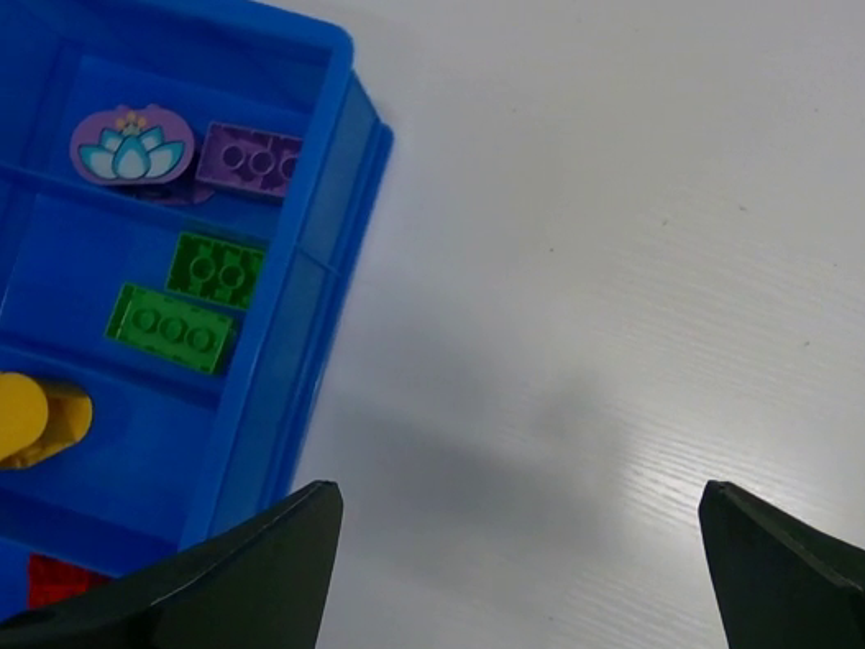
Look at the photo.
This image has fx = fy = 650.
- the yellow block offset from the fingertips along pointing direction: 12 cm
- the green lego at pixel x=166, y=327 distance (gripper tips): 28 cm
- range to the blue tray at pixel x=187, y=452 from gripper tips: 27 cm
- L/R offset from the fingertips to the yellow block: left by 24 cm
